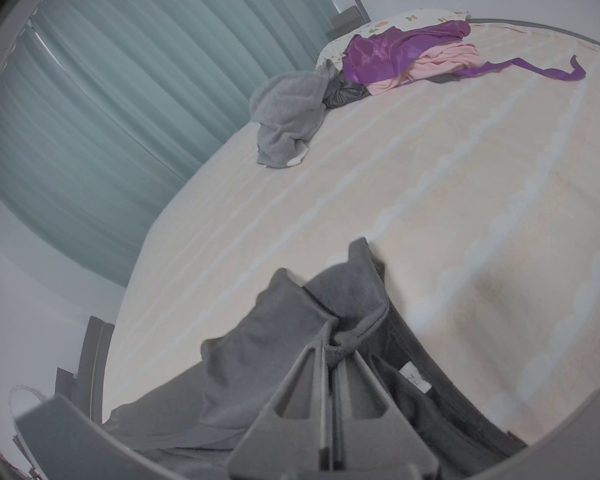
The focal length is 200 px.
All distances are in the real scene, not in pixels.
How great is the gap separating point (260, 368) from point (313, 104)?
433 mm

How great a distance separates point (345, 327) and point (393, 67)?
0.417 m

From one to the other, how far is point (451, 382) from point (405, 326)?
0.045 meters

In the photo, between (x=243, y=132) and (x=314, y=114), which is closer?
(x=314, y=114)

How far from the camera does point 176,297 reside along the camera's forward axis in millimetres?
337

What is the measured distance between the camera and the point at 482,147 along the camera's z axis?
0.423 ft

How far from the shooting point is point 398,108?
24.2 cm

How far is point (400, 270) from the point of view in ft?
0.430

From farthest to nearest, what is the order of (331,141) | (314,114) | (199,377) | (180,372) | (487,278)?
1. (314,114)
2. (331,141)
3. (180,372)
4. (199,377)
5. (487,278)

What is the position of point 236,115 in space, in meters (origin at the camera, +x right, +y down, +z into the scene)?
(-0.484, -0.904, 1.275)

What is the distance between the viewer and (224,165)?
0.664m

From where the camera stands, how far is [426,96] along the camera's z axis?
0.720ft

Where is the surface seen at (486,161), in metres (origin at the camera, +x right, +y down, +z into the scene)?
(0.165, -0.073, 0.122)

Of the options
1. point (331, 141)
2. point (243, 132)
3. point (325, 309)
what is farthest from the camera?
point (243, 132)

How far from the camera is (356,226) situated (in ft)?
0.581

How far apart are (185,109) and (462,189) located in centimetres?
164.1

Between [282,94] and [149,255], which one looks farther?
[149,255]

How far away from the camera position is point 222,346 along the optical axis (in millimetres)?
181

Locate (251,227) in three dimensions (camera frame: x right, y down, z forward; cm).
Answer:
(-7.2, -1.9, 29.0)

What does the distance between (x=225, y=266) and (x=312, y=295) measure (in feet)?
0.573

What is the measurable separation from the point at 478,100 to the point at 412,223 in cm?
21.7

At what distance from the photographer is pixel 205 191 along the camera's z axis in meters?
0.611

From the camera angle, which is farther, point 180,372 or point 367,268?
point 180,372
